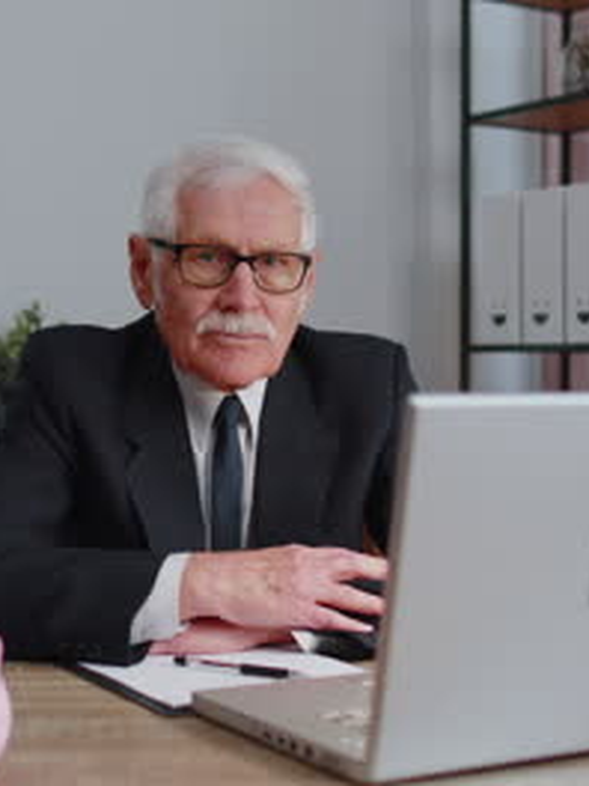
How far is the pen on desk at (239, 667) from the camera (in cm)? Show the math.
Endpoints: (172, 659), (292, 675)
Physical span ≈ 11.2 cm
Apparent span = √((292 - 172)² + (675 - 659)²) = 121 px
Focal length ≈ 1360 px
Depth = focal length · physical span / apparent span = 1360 · 11.2 / 121 = 125.9 cm
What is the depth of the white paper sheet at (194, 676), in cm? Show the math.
Endpoints: (108, 686), (363, 670)
Physical span ≈ 24.1 cm
Apparent span = √((363 - 108)² + (686 - 670)²) = 256 px
Depth = focal length · physical span / apparent span = 1360 · 24.1 / 256 = 128.0 cm
